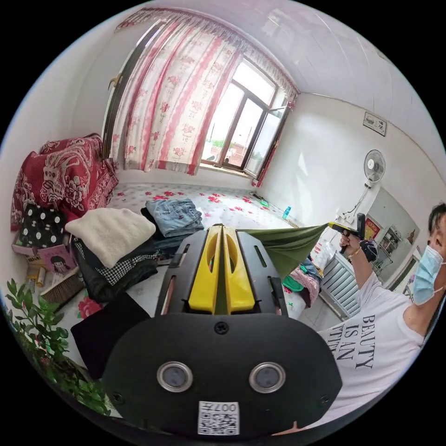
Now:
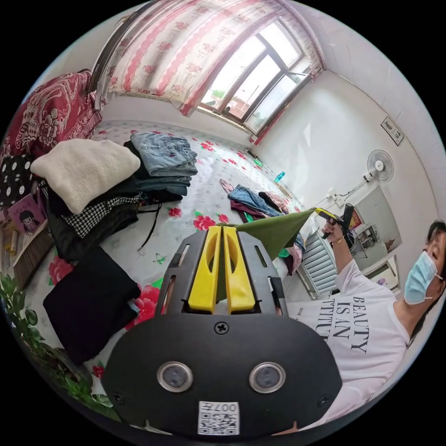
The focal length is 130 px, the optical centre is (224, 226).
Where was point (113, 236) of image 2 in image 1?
[137, 285]
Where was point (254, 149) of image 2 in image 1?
[258, 191]
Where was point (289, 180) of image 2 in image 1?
[296, 213]
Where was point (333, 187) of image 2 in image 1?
[339, 207]
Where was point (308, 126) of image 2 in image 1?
[301, 156]
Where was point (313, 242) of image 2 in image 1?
[334, 267]
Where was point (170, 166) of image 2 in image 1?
[180, 227]
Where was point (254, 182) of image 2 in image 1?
[262, 224]
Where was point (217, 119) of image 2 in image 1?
[219, 172]
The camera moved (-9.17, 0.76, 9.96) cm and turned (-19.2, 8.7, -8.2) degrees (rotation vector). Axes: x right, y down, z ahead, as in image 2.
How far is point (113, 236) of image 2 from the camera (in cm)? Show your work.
Match in image 1: (137, 285)
Lens distortion: too large to triangulate
Depth ≈ 43.8 cm
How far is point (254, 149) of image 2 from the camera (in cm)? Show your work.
Match in image 1: (258, 191)
Lens distortion: too large to triangulate
Depth ≈ 237.8 cm
